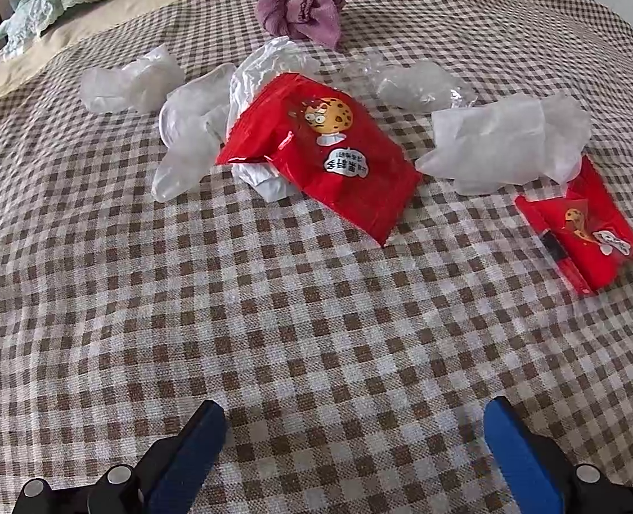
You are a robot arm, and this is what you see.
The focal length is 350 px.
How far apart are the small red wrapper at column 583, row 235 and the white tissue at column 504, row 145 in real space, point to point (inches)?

2.4

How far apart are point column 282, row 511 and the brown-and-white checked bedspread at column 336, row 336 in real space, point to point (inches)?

2.6

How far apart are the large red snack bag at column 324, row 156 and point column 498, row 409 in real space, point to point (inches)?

4.9

